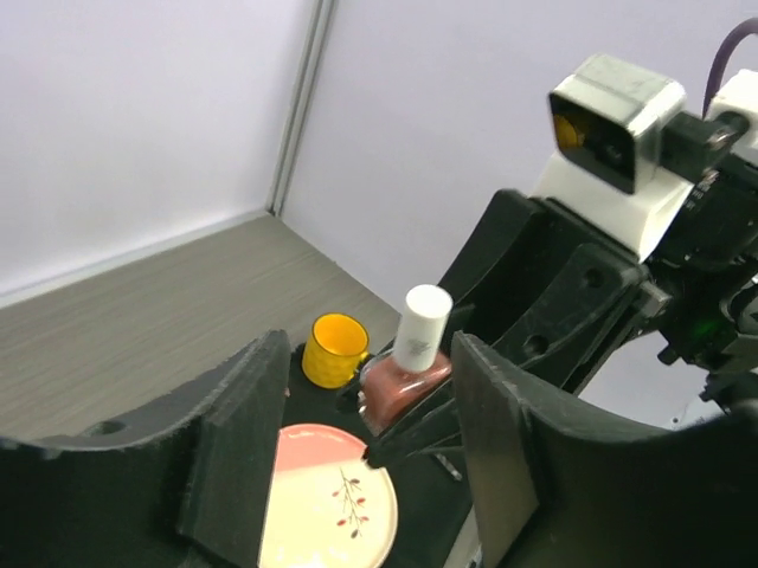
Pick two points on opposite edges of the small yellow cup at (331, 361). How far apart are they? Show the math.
True span ~ 11.8 cm
Endpoints: (321, 387), (350, 316)
Span in the image = sqrt((350 - 321)**2 + (387 - 316)**2) = 77 px
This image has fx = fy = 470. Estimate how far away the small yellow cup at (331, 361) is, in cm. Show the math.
Depth = focal length * true span / span in the image = 470 * 11.8 / 77 = 72.0 cm
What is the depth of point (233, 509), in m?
0.093
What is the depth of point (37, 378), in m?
0.590
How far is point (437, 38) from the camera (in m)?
0.742
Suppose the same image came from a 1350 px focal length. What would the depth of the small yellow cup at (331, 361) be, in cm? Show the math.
Depth = focal length * true span / span in the image = 1350 * 11.8 / 77 = 206.9 cm
